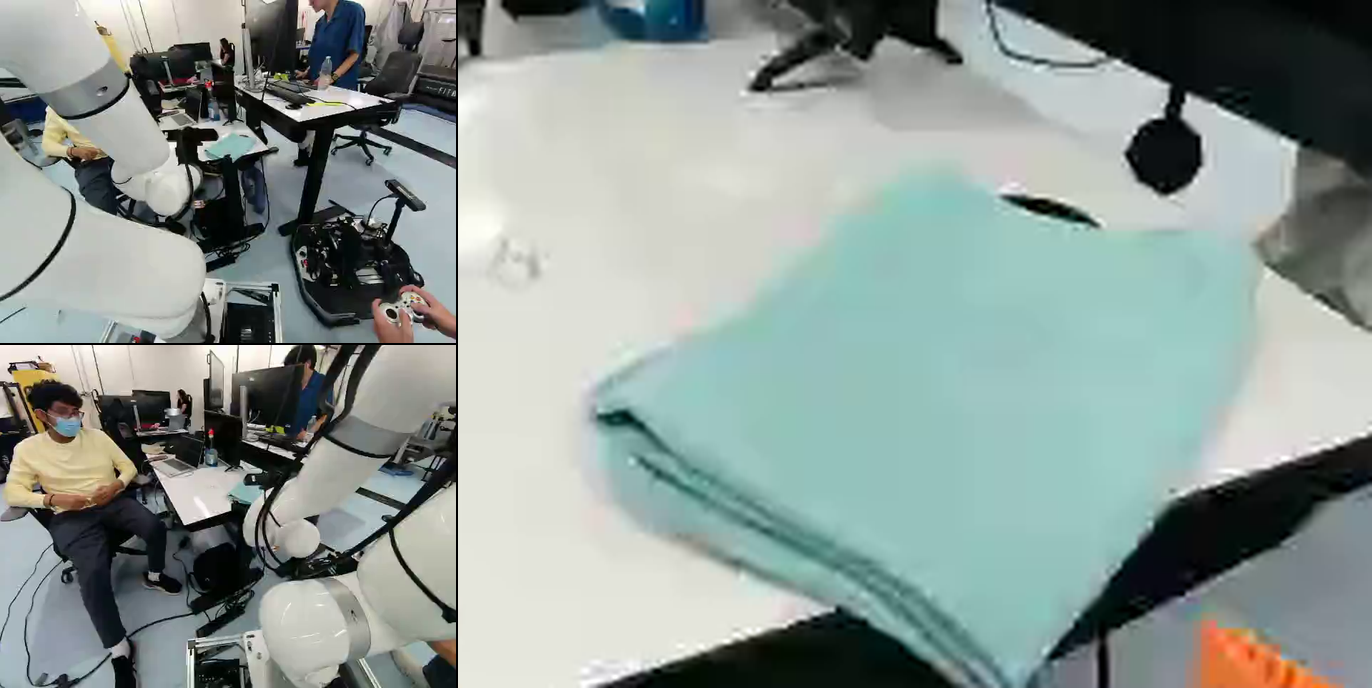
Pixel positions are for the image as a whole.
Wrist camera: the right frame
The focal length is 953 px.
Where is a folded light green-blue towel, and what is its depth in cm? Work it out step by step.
Location: (957, 411)
Edges: (765, 285), (1170, 504)
Size in pixels = sqrt((1170 - 765)**2 + (504 - 285)**2) = 460 px
Actual size ~ 18.4 cm
Distance = focal length * actual size / size in pixels = 953 * 18.4 / 460 = 38.1 cm
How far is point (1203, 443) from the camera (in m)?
0.357
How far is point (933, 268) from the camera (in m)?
0.421
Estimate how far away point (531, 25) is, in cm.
73.9
